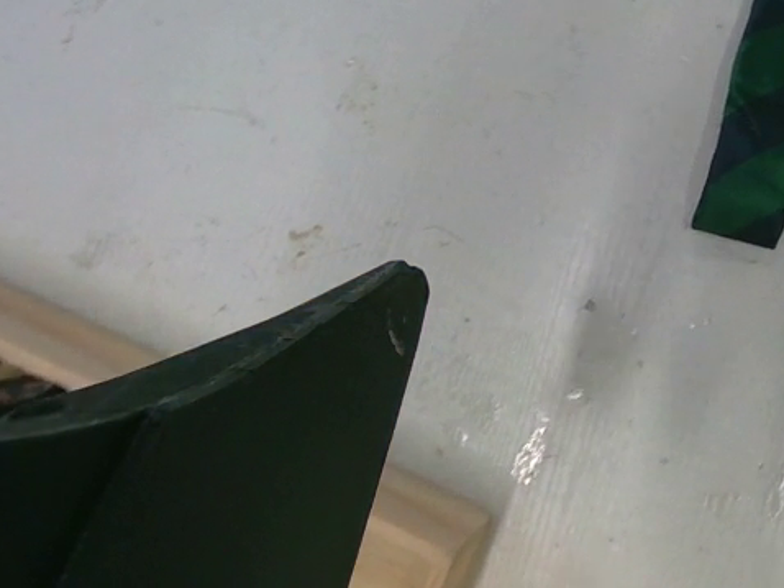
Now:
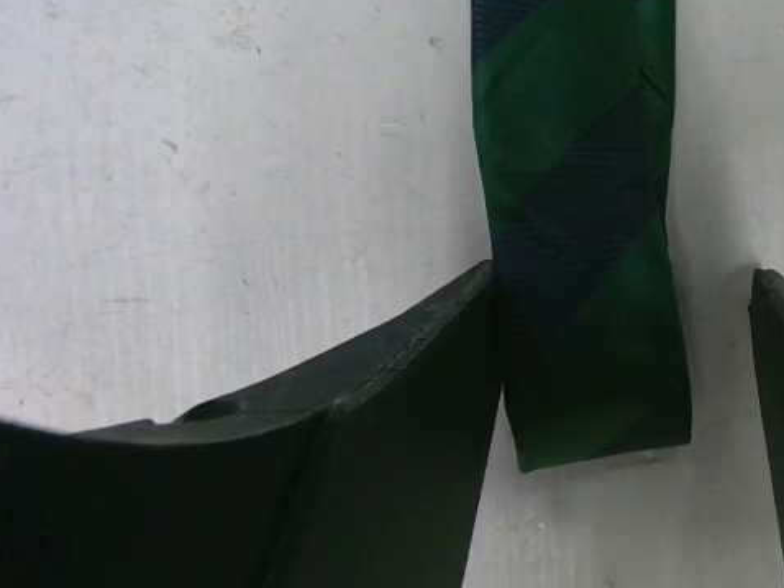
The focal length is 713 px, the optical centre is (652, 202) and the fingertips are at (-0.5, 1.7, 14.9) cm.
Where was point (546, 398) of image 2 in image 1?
[723, 199]
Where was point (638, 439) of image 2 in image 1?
[754, 238]
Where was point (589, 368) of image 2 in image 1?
[747, 193]
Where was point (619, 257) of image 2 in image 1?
[773, 145]
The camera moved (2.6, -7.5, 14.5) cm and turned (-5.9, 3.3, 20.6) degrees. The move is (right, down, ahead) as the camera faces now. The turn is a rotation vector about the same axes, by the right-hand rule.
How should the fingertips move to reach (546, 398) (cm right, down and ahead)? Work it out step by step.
In image 1: (723, 199)
Lens distortion: small
Without the rotation = (723, 199) rotated by (5.9, -3.3, -20.6) degrees = (664, 109)
Shift in y = 109 − 398 = -289 px
Pixels from centre = 109 − 202 = -93 px
Depth = (focal length × move down − pixels from centre × move ahead) ÷ shift = (713 × (-7.5) − (-93) × 14.5) ÷ (-289) = (-5347.5 − (-1348.5)) ÷ (-289) = -3999 ÷ (-289) = 13.8 cm
Right of the camera = (x − centre x) × depth ÷ focal length = (546 − 652) × 13.8 ÷ 713 = -2.1 cm
Down from the camera = (y − centre y) × depth ÷ focal length = (398 − 202) × 13.8 ÷ 713 = 3.8 cm
Offset = (right, down, depth) − fingertips = (-2.1, 3.8, 13.8) − (-0.5, 1.7, 14.9) = (-1.6, 2.1, -1.1) cm
Between the fingers? yes
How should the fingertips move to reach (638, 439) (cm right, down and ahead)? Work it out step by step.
In image 1: (754, 238)
Lens distortion: small
Without the rotation = (754, 238) rotated by (5.9, -3.3, -20.6) degrees = (706, 135)
Shift in y = 135 − 439 = -304 px
Pixels from centre = 135 − 202 = -67 px
Depth = (focal length × move down − pixels from centre × move ahead) ÷ shift = (713 × (-7.5) − (-67) × 14.5) ÷ (-304) = (-5347.5 − (-971.5)) ÷ (-304) = -4376 ÷ (-304) = 14.4 cm
Right of the camera = (x − centre x) × depth ÷ focal length = (638 − 652) × 14.4 ÷ 713 = -0.3 cm
Down from the camera = (y − centre y) × depth ÷ focal length = (439 − 202) × 14.4 ÷ 713 = 4.8 cm
Offset = (right, down, depth) − fingertips = (-0.3, 4.8, 14.4) − (-0.5, 1.7, 14.9) = (0.2, 3.1, -0.5) cm
Between the fingers? maybe
